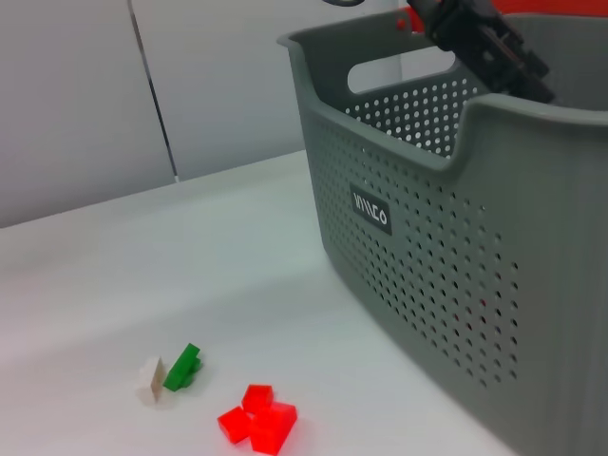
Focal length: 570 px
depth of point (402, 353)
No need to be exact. About 40 cm.
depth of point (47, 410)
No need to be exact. About 40 cm.
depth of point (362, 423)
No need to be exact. About 35 cm.
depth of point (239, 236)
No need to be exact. About 60 cm.
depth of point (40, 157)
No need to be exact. About 75 cm.
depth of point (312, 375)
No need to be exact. About 40 cm.
